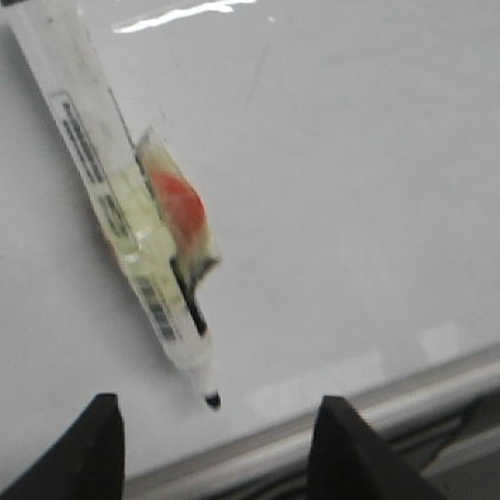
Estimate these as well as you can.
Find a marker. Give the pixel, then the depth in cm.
column 111, row 192, 15.4 centimetres
